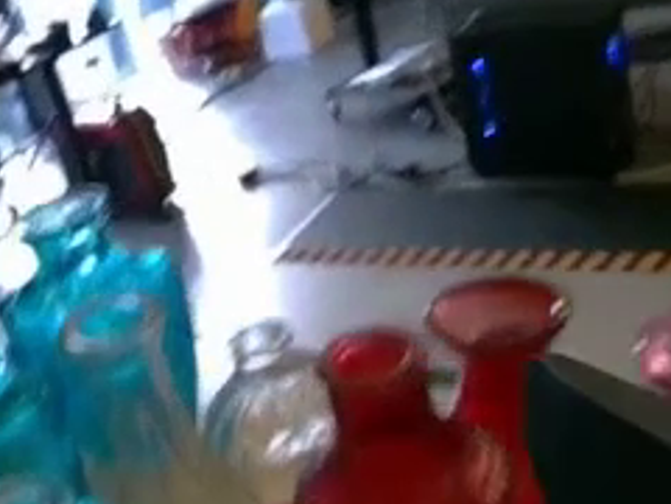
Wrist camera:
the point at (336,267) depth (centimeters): 279.1
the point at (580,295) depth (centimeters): 236.3
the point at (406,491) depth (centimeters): 23.4
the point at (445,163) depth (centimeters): 328.8
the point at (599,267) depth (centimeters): 246.5
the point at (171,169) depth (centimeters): 364.9
